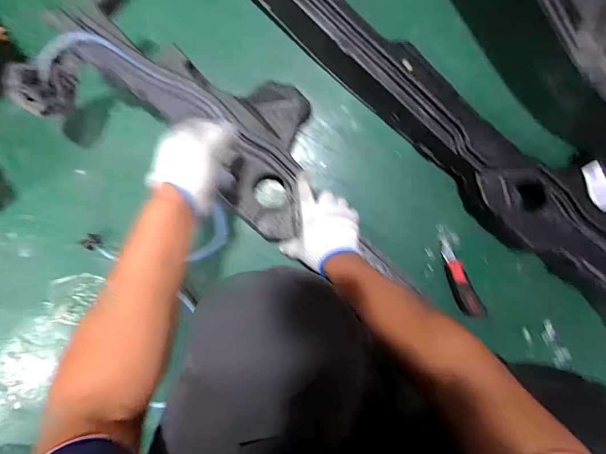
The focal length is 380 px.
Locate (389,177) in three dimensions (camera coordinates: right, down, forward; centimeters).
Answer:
(16.8, -9.7, 73.4)

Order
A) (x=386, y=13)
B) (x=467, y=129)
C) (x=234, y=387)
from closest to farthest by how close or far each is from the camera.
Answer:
(x=234, y=387) < (x=467, y=129) < (x=386, y=13)

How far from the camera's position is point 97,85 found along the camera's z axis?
69.4 centimetres

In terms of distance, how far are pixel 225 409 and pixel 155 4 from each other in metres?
0.737

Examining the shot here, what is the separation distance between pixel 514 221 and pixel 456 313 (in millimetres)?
207

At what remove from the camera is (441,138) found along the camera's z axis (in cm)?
67.2

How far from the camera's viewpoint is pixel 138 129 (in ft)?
2.370

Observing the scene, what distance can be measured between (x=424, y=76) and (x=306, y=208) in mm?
324

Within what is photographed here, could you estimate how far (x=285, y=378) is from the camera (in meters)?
0.340

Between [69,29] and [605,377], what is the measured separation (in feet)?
3.958

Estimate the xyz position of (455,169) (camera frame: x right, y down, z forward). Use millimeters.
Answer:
(291, -109, 722)

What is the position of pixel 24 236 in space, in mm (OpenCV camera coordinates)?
(-520, 19, 706)

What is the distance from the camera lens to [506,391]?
1.191 ft

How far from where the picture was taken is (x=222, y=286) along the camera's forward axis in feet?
1.193

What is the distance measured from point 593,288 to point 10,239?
1.091 meters

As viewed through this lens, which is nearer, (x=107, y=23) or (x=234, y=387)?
(x=234, y=387)

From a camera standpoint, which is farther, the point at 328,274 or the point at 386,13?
the point at 386,13

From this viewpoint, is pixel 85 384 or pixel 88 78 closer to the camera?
pixel 85 384

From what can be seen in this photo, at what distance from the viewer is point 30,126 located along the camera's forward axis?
2.299 ft

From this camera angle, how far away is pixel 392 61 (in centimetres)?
66.0

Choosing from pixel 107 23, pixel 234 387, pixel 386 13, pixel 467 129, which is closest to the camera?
pixel 234 387

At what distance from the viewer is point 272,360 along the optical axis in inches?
13.41

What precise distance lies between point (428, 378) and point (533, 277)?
0.471 meters
